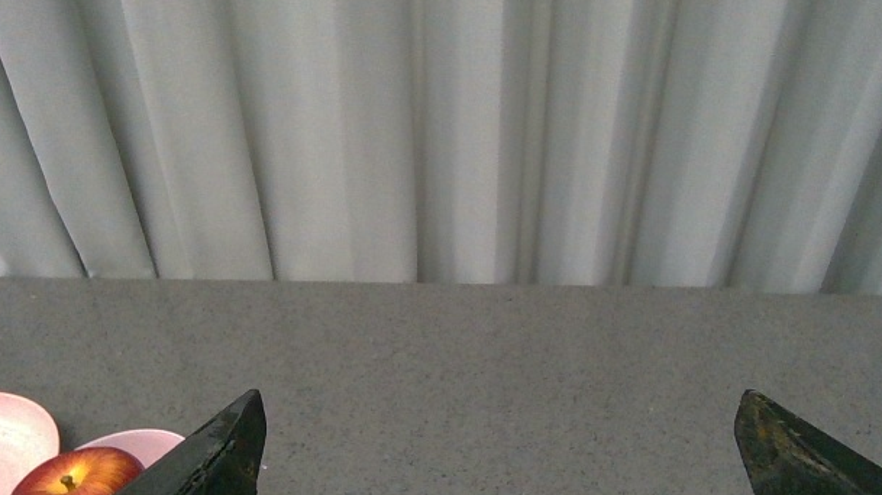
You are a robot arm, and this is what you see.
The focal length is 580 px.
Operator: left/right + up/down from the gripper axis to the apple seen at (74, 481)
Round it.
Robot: left 22 cm / down 20 cm
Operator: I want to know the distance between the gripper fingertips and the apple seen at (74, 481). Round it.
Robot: 33 cm
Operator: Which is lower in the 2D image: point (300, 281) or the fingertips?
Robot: the fingertips
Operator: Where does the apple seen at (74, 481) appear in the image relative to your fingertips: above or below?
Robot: below
